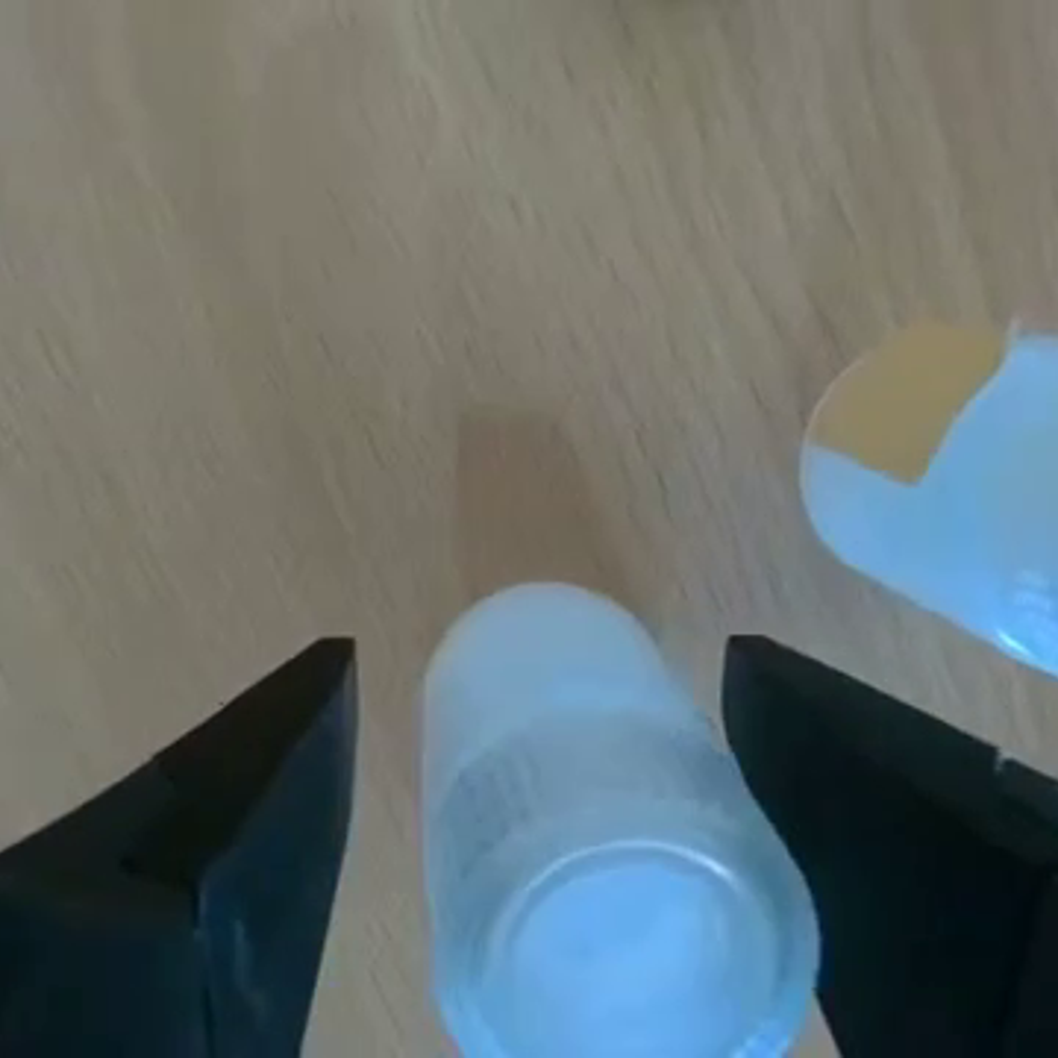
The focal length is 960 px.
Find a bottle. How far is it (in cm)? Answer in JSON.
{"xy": [624, 924], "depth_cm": 7.5}
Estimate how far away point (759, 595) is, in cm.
13.1
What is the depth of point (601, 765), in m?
0.083
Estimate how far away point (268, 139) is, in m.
0.118
